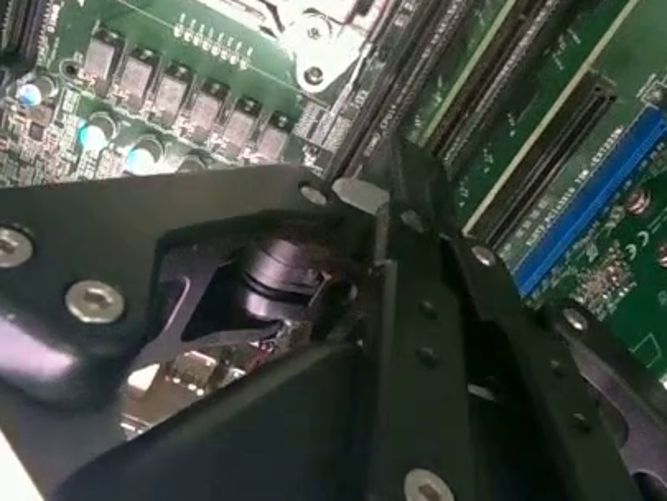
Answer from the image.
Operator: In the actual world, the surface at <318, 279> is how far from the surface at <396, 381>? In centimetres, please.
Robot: They're about 4.0cm apart.
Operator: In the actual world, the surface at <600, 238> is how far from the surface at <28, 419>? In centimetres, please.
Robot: They're about 14.6cm apart.
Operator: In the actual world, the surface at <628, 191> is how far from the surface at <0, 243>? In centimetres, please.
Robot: They're about 15.0cm apart.
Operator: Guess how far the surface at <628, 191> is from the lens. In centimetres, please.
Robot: 16.8cm from the camera.
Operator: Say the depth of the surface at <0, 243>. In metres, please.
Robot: Somewhere near 0.073m.
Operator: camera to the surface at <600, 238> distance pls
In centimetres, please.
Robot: Approximately 17.1cm.
